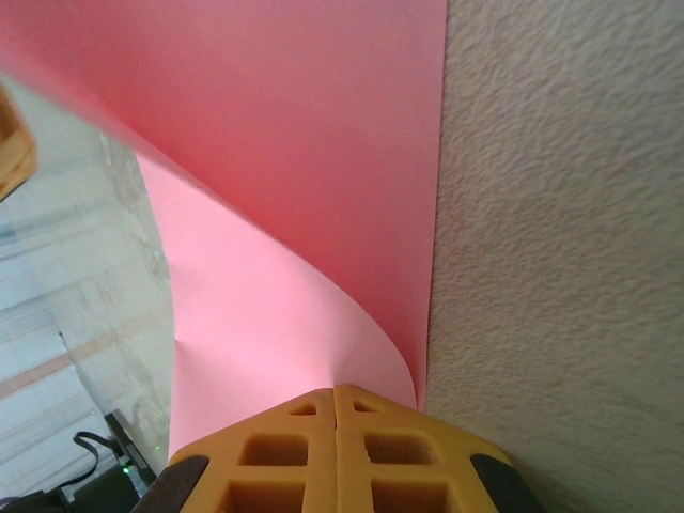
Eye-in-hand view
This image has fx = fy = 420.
<question>At what distance from the camera does point <284, 82> appear?</question>
<answer>6.4 centimetres</answer>
<question>Would you say the sheet seen at <299, 192> sits under 5.4 centimetres away from the camera? Return a boolean.</question>
<answer>False</answer>
<question>Quick one: depth of point <347, 176>?</question>
<answer>6.3 centimetres</answer>
<question>Point <315, 363> — depth?</question>
<answer>9.2 centimetres</answer>
<question>Depth of point <218, 453> from the viewer?</question>
<answer>6.4 centimetres</answer>
<question>Need to know how much deeper point <309, 431> is than point <442, 134>.</question>
<answer>2.1 centimetres</answer>
<question>What's the depth to point <366, 421>?</question>
<answer>7.4 centimetres</answer>
